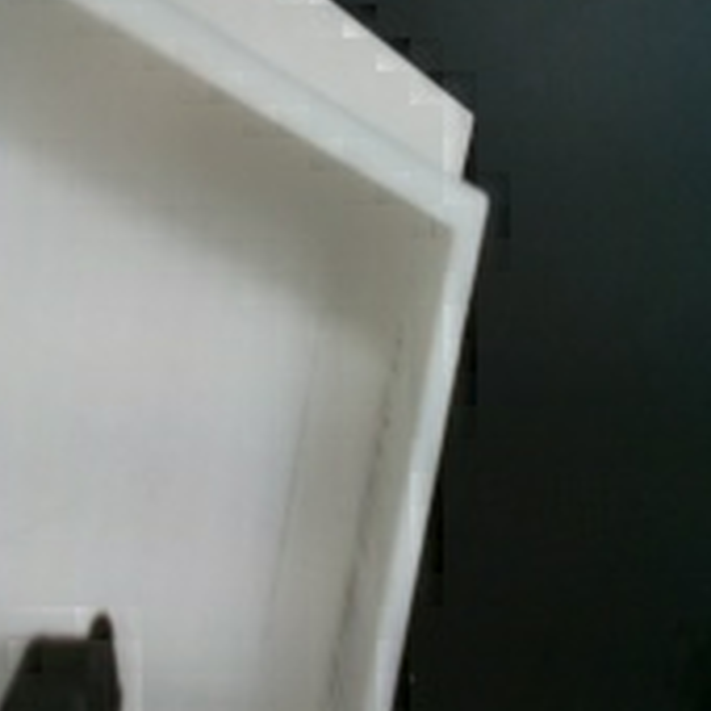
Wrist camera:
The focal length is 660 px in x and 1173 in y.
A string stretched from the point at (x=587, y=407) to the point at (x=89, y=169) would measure one hundred eighty-three millimetres.
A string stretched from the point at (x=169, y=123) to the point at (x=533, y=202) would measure one hundred fifty-one millimetres.
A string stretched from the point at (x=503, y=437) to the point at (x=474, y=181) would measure fifty-two millimetres.
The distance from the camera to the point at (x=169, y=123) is one hundred ten millimetres.
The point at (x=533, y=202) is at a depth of two hundred twenty-nine millimetres.
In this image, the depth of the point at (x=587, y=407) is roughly two hundred forty millimetres.
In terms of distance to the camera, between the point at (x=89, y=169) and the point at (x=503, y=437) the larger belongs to the point at (x=503, y=437).
